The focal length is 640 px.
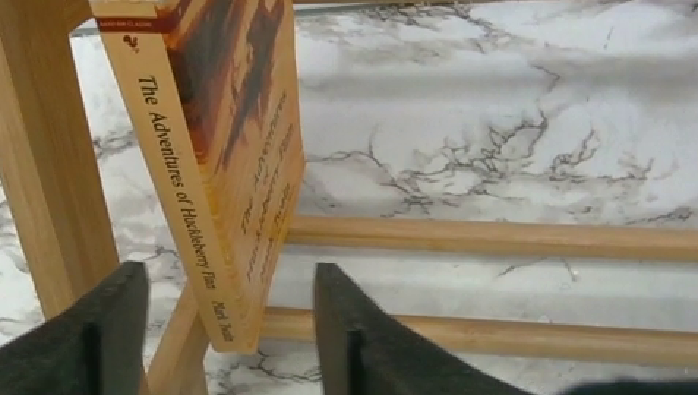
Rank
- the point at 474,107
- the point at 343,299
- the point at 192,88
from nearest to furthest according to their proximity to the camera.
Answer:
the point at 343,299, the point at 192,88, the point at 474,107

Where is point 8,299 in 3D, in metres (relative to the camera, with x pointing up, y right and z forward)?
(-0.060, -0.201, 0.350)

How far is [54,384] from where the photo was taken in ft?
0.25

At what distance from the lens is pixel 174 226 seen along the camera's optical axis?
0.19 m

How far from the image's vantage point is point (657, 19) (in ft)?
1.23

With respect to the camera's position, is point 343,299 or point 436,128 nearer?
point 343,299

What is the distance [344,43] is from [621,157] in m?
0.16

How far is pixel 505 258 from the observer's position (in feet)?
1.14

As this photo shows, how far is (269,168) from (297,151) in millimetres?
58

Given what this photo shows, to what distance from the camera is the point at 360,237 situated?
30.9 cm

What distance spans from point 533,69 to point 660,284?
0.13 m

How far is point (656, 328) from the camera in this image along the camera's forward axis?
336 millimetres

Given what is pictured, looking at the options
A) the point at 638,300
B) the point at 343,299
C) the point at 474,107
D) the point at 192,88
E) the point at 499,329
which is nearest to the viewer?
the point at 343,299

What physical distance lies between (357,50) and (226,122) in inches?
8.33

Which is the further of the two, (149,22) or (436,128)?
(436,128)

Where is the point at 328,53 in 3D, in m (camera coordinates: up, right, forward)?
(0.086, -0.013, 0.379)

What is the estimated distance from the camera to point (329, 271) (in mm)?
142

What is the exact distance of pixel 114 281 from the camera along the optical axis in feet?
0.40

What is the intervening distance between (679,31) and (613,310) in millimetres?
159

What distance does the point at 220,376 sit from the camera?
0.34m

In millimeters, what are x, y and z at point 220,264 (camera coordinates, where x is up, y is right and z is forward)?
(-22, -43, 207)

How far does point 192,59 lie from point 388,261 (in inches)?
8.65
